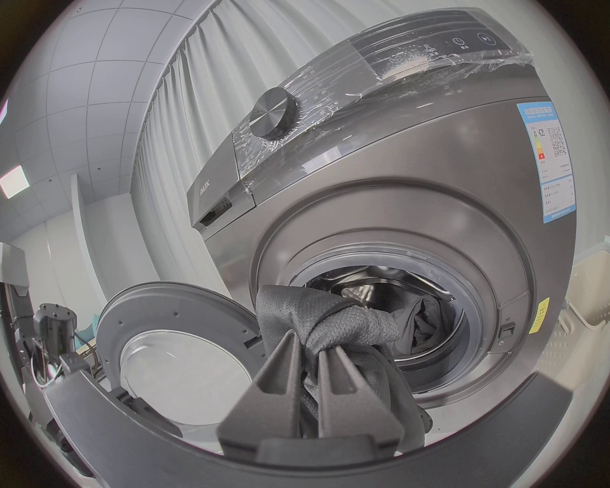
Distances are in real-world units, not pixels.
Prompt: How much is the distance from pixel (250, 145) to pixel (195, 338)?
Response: 33 cm

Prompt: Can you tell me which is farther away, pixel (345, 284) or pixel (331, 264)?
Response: pixel (345, 284)

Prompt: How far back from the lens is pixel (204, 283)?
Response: 157 cm

